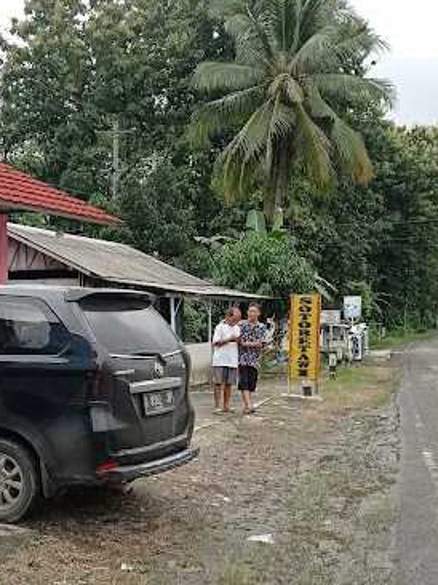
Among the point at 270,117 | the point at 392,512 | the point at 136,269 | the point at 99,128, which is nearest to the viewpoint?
the point at 392,512

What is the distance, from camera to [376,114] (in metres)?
37.3

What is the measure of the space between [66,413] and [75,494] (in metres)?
1.64

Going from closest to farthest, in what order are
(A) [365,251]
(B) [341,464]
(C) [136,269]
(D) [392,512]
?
(D) [392,512]
(B) [341,464]
(C) [136,269]
(A) [365,251]

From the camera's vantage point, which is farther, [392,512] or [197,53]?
[197,53]

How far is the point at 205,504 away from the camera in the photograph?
7.76 meters

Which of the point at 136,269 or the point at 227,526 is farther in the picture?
the point at 136,269

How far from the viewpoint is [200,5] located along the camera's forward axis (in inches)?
1250

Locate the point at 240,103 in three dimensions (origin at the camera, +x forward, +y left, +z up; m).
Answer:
(27.63, -0.64, 5.89)

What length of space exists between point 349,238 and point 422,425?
976 inches

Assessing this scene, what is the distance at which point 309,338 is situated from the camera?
60.5ft

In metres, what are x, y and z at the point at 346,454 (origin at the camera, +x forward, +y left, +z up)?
(11.27, -1.64, -2.11)

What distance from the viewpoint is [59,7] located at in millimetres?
31737

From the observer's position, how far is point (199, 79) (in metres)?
27.7

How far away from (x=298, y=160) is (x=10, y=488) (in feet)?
73.0

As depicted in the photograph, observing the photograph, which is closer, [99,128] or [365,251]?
[99,128]

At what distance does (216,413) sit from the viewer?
14.6 metres

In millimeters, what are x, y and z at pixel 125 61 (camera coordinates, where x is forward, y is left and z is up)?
(30706, 3297, 8059)

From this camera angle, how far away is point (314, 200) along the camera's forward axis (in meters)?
35.2

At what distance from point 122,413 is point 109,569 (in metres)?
1.13

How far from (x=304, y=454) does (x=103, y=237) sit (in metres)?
23.2

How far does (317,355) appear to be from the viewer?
61.1ft

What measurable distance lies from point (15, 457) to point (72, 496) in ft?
4.06
